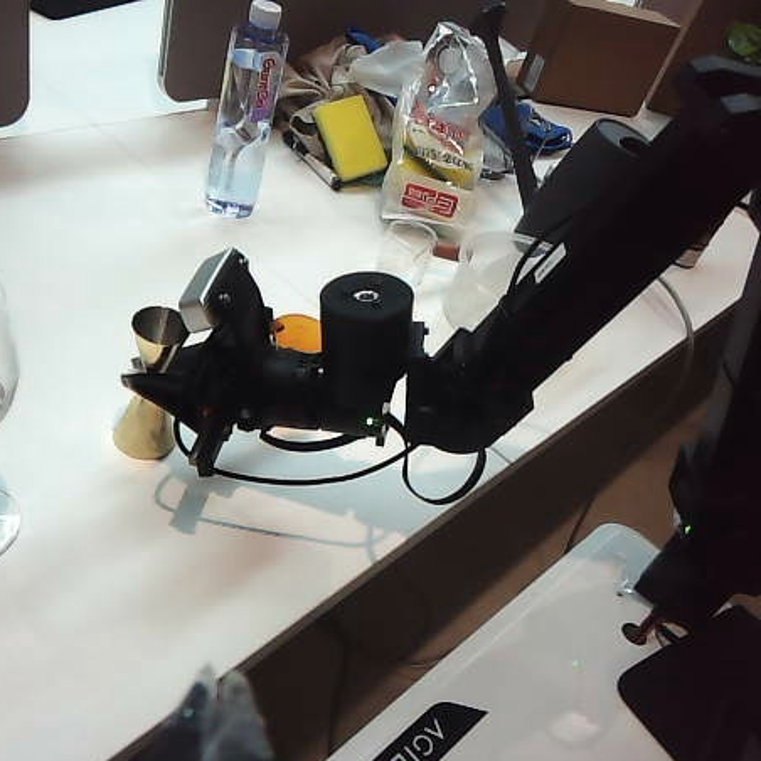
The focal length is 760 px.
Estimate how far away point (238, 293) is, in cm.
51.9
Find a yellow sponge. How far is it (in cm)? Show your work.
Pixel: (345, 125)
Edges: (336, 101), (365, 176)
Apparent span = sqrt((365 - 336)**2 + (176 - 101)**2) = 80 px
Physical span ~ 10.7 cm
Depth = focal length * physical span / apparent span = 760 * 10.7 / 80 = 101.6 cm
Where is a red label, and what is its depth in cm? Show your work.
Pixel: (438, 202)
Edges: (403, 193), (455, 207)
Apparent span = sqrt((455 - 403)**2 + (207 - 193)**2) = 54 px
Physical span ~ 6.8 cm
Depth = focal length * physical span / apparent span = 760 * 6.8 / 54 = 95.7 cm
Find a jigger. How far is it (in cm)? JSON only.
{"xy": [143, 436], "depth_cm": 61.9}
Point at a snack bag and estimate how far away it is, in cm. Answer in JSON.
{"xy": [438, 142], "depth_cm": 98.1}
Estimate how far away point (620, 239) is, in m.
0.412
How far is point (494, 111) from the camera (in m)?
1.094
